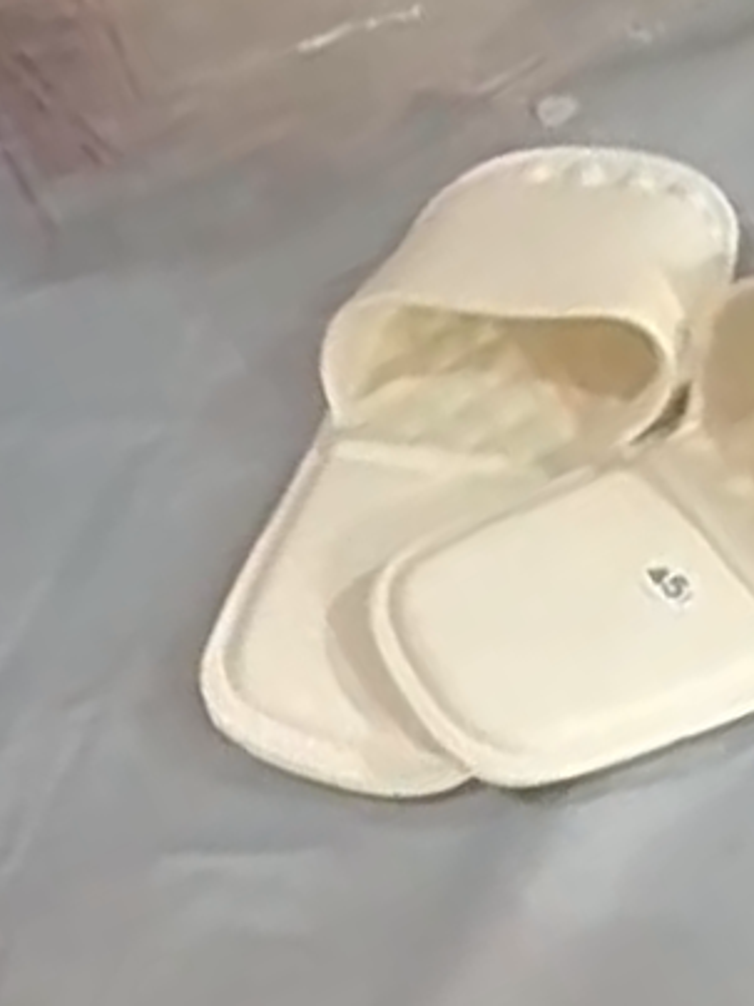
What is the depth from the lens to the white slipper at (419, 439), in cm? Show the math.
Edges: (617, 149), (278, 769)
Real size across the line of sight: about 19.4 cm
Apparent size = sqrt((617 - 278)^2 + (769 - 149)^2) = 707 px
Focal length: about 1750 px
Depth = focal length * real size / apparent size = 1750 * 19.4 / 707 = 48.0 cm
